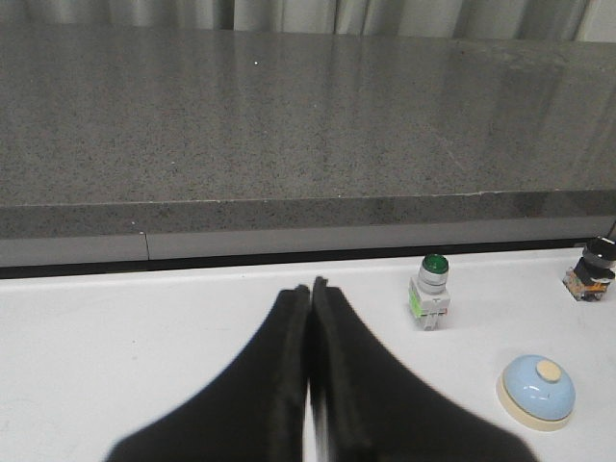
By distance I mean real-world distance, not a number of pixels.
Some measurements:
[request] Report the point-to-point distance between the spot at <269, 24> and the spot at <266, 116>.
[reply] around 45.5 centimetres
[request] Depth to the spot at <266, 73>, please.
[reply] around 80.3 centimetres
[request] Which object, the spot at <266, 116> or the spot at <269, 24>, has more distance to the camera?
[reply] the spot at <269, 24>
[request] Guess how far the spot at <482, 347> is from the lens.
[reply] around 47.5 centimetres
[request] Depth of the spot at <450, 320> from the viewer?
[reply] around 50.1 centimetres
